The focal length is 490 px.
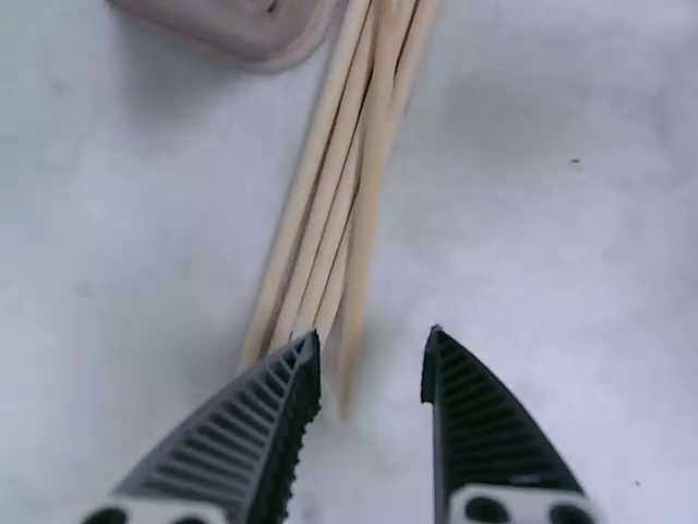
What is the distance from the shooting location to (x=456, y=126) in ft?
0.45

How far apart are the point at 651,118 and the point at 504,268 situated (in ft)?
0.18

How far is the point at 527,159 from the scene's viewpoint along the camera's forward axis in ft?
0.45

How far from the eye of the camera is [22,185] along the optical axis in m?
0.16

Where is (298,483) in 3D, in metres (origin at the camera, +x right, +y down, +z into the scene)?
(-0.014, 0.079, 0.174)

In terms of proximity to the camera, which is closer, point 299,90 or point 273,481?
point 273,481

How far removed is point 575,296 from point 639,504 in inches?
3.05

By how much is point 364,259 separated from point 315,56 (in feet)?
0.19

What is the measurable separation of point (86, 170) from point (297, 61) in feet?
0.24

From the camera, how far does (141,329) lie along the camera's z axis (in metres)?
0.16

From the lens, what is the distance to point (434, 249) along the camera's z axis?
14.7cm

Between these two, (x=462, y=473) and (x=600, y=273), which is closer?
(x=462, y=473)

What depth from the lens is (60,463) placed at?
184 mm

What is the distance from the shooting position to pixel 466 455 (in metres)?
0.09

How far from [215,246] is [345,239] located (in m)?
0.04

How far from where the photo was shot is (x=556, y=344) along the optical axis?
0.15m

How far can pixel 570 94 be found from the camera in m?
0.13

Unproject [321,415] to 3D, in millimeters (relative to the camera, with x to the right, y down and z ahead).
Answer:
(-6, 53, 166)

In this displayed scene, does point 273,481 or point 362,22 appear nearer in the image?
point 273,481

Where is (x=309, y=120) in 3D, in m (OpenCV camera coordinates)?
(-0.008, -0.039, 0.141)

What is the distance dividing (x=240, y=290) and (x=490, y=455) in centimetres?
9.3
